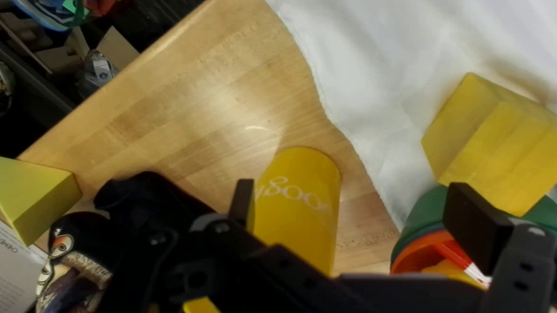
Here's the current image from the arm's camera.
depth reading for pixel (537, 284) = 8.3 centimeters.
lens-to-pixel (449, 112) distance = 20.2 centimeters.
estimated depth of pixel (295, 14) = 21.1 centimeters.
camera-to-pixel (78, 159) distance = 35.7 centimeters.
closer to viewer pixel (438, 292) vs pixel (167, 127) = Pixel (438, 292).
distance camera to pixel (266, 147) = 27.7 centimeters.
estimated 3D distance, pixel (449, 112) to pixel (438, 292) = 14.2 centimeters.
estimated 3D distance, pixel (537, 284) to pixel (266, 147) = 21.1 centimeters.
